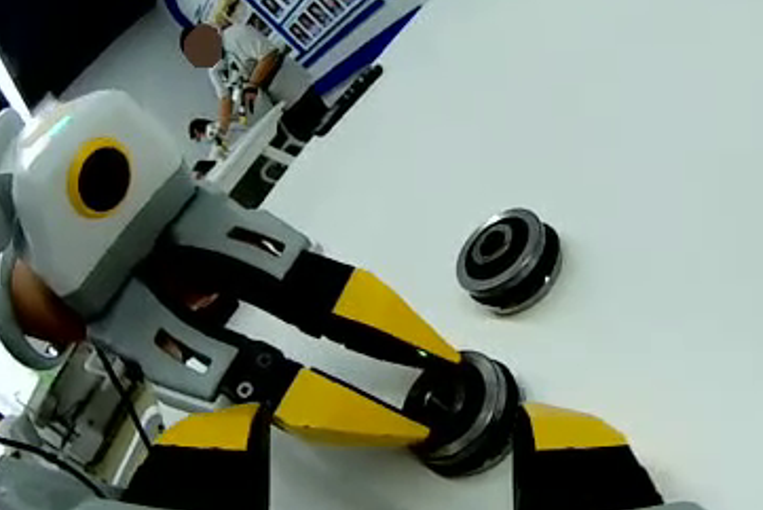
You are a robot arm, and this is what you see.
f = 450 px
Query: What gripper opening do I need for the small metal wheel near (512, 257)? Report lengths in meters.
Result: ~0.041 meters
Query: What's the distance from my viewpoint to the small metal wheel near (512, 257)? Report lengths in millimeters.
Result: ~166 millimeters
